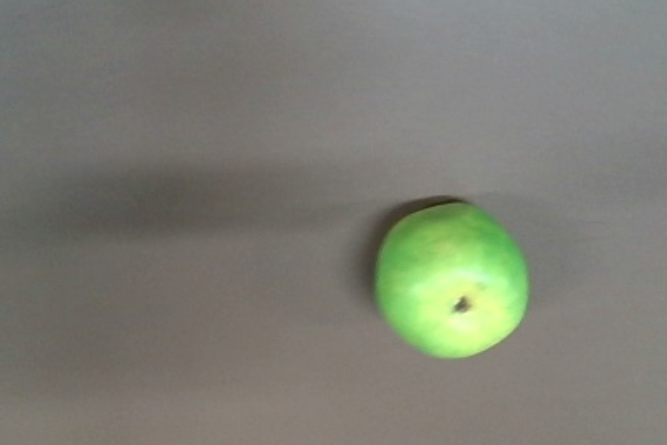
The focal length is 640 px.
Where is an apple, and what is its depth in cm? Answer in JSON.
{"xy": [452, 273], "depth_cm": 31.2}
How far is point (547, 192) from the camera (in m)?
0.359
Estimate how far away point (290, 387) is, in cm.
41.7
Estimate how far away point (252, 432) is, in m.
0.433
